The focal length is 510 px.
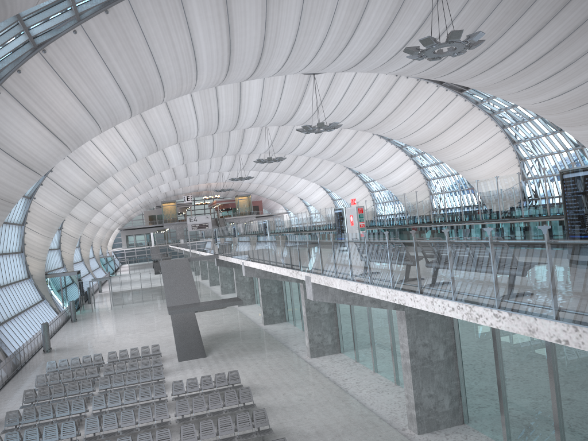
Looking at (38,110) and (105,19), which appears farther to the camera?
(38,110)

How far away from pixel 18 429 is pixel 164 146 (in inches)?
1337

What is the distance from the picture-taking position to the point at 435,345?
1505 cm

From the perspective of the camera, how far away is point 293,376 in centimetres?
2147

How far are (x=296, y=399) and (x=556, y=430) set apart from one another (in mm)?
9262

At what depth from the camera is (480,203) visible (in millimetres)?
16500

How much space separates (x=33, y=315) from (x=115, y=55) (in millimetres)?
23080

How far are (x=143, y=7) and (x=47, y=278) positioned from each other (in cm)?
3334

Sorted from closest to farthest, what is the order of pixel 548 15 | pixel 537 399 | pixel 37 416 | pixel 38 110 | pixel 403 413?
pixel 537 399 → pixel 403 413 → pixel 37 416 → pixel 38 110 → pixel 548 15

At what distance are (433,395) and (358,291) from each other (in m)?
6.08

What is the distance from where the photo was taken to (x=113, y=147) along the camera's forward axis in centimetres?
4307

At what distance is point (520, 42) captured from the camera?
33.0 metres

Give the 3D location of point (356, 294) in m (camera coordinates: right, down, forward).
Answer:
(1.78, 2.09, 14.41)

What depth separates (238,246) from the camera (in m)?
24.5

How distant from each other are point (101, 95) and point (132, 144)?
60.0 feet

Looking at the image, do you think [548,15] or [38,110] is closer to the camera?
[38,110]

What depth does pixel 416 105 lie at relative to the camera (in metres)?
50.1

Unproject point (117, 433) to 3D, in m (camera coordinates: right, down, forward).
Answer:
(-5.55, 6.68, 16.00)

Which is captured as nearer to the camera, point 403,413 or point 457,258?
point 457,258

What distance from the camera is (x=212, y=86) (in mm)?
33812

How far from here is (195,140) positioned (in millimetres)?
61766

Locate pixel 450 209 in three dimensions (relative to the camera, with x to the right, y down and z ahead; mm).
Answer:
(5570, -399, 18128)

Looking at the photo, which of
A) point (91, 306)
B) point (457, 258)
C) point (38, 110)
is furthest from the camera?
point (91, 306)
